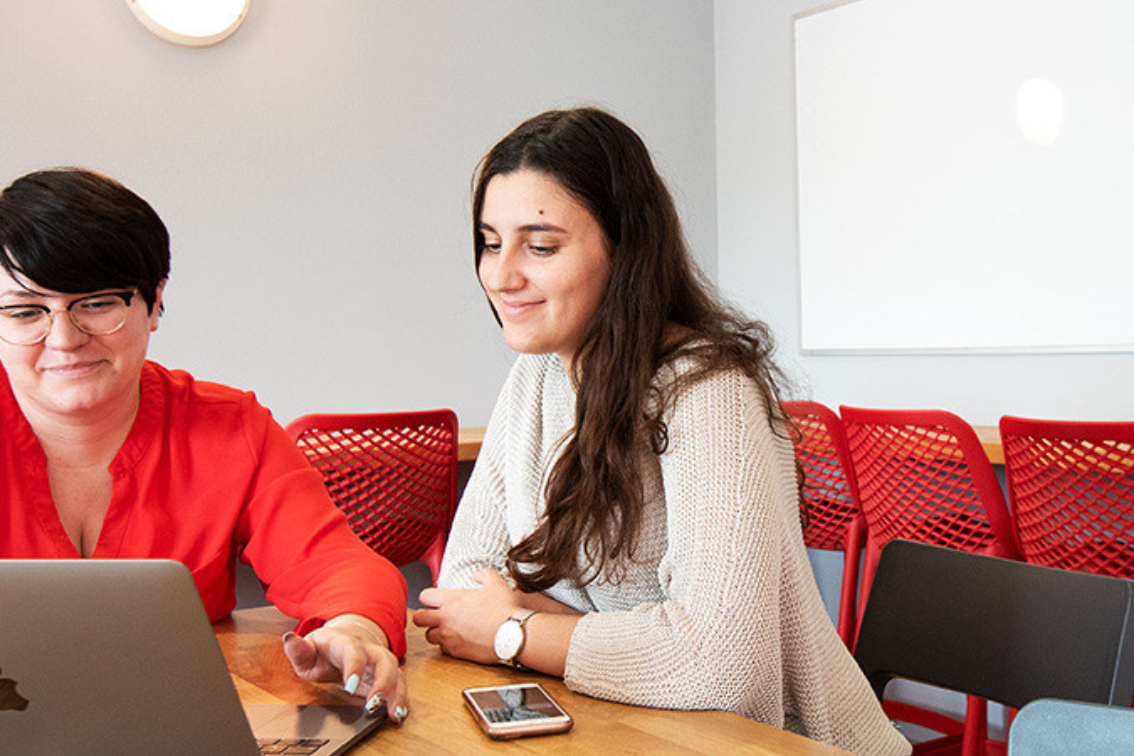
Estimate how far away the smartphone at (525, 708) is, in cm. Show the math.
Opposite edges: (463, 691), (573, 725)
Actual size across the line of sight ≈ 8.9 cm
Apparent size = √((573 - 463)² + (725 - 691)²) = 115 px
Focal length ≈ 1410 px
Depth = focal length · actual size / apparent size = 1410 · 8.9 / 115 = 109.1 cm
